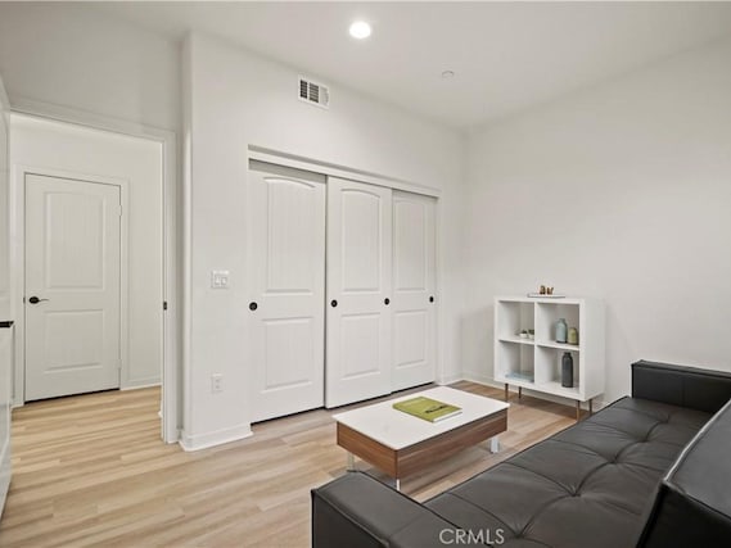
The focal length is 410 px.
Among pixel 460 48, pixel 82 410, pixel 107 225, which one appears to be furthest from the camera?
pixel 107 225

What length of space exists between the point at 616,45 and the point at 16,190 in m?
5.08

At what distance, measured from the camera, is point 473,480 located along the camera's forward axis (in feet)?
4.76

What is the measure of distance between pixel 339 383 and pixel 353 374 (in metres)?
0.16

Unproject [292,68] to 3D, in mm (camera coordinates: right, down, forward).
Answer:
(-562, -1584, 3163)

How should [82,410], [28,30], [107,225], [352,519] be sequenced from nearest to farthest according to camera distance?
[352,519] → [28,30] → [82,410] → [107,225]

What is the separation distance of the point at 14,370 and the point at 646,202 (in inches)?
216

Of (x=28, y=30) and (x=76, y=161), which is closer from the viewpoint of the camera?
(x=28, y=30)

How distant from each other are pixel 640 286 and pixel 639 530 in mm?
3073

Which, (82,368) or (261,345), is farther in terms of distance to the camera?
(82,368)

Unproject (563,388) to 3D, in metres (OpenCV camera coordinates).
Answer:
(1.61, 0.93, 3.31)

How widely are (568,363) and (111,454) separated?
3360mm

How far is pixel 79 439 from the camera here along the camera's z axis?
113 inches

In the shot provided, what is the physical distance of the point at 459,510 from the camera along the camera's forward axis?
4.10 ft

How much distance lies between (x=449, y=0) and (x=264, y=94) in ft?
4.62

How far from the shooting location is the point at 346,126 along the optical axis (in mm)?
3488

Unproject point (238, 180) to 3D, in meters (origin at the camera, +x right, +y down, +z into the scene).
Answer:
(-0.89, -0.66, 2.87)

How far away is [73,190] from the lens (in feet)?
13.2

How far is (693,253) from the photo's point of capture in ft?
9.54

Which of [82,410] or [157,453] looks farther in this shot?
[82,410]

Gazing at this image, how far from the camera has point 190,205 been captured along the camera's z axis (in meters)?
2.69

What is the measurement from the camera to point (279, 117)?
3.09m

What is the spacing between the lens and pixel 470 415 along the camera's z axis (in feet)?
7.74
